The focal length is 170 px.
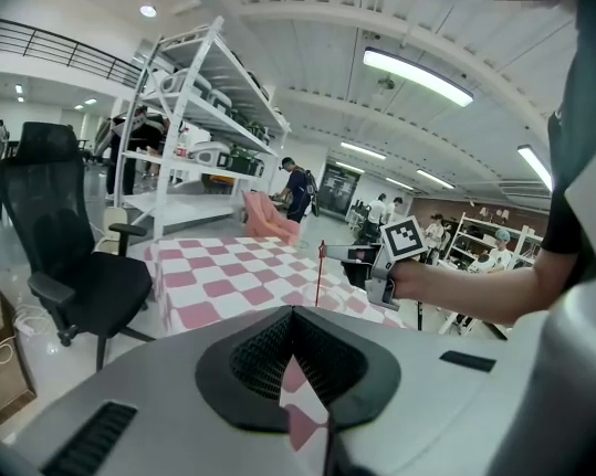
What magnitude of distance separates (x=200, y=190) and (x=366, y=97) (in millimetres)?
2917

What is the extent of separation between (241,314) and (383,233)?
1.161 feet

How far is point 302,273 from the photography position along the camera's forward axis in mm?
659

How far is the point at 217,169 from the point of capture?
4.156ft

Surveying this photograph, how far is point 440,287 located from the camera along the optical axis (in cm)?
23.9

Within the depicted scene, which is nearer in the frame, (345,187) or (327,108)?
(327,108)

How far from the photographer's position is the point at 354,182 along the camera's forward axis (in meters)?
4.552

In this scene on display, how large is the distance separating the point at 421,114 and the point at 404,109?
291 mm

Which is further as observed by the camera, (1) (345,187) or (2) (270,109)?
(1) (345,187)

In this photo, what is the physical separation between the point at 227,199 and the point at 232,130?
923 mm

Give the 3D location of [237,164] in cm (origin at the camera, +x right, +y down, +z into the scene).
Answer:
(-64.1, -77.9, 158.9)

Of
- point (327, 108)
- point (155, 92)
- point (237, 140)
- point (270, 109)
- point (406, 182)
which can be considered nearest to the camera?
point (155, 92)

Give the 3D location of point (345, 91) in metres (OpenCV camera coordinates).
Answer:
(0.811, -2.376, 2.090)

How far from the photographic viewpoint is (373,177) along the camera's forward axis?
4627 mm

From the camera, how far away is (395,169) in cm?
431.7

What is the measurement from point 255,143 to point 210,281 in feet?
5.644

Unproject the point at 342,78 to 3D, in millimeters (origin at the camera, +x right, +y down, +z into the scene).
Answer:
(687, -2321, 1801)

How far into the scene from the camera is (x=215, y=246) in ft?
2.026

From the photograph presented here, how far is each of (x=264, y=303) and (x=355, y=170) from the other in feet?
16.109

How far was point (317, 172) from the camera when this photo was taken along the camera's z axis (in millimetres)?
4678

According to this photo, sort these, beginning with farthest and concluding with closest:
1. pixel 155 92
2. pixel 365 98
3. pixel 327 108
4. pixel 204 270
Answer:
1. pixel 327 108
2. pixel 365 98
3. pixel 155 92
4. pixel 204 270

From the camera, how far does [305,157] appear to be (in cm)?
463.7

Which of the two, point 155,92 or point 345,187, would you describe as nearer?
point 155,92
